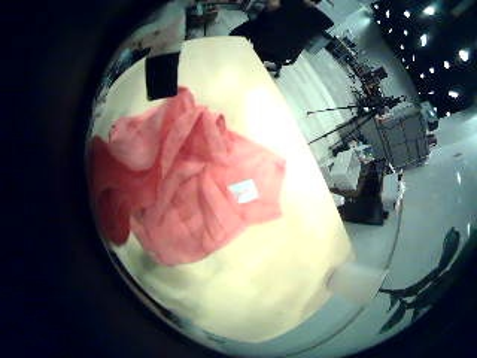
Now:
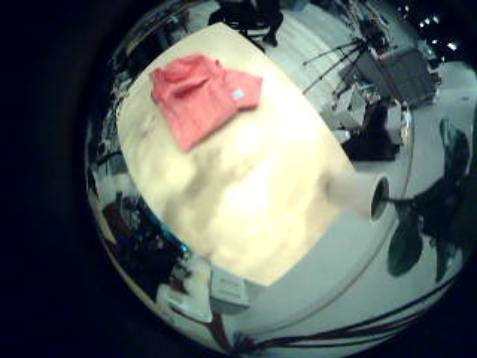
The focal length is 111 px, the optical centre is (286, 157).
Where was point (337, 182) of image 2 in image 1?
[341, 278]
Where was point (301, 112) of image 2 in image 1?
[322, 211]
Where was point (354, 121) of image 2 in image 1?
[348, 184]
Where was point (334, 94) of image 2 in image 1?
[331, 149]
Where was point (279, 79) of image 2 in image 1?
[305, 163]
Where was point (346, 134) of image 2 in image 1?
[341, 200]
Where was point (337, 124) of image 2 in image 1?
[331, 184]
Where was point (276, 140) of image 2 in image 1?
[290, 253]
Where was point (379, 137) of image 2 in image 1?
[371, 204]
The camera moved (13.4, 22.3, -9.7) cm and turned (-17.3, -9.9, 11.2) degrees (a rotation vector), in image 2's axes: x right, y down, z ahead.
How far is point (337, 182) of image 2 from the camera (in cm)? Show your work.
In image 1: (341, 278)
Lens distortion: too large to triangulate
Depth by eye ≈ 42.6 cm
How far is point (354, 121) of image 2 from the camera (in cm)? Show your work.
In image 1: (348, 184)
Lens distortion: too large to triangulate
Depth by eye ≈ 108.3 cm
